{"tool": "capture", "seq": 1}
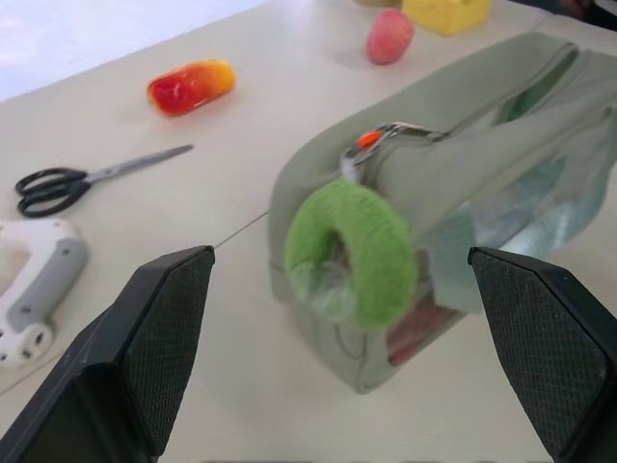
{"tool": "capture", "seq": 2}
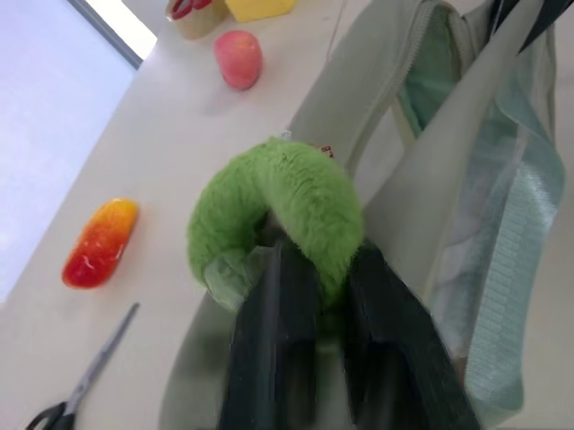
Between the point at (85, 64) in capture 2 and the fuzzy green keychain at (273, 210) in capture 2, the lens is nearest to the fuzzy green keychain at (273, 210) in capture 2.
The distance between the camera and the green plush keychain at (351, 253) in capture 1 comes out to 14.7 cm.
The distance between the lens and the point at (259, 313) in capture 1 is 28.7 cm.
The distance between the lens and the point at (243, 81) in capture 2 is 44.6 cm.
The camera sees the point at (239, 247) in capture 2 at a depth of 9.3 cm.
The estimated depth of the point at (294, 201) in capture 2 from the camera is 7.4 cm.
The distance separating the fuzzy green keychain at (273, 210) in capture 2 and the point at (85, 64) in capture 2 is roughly 90.8 cm.
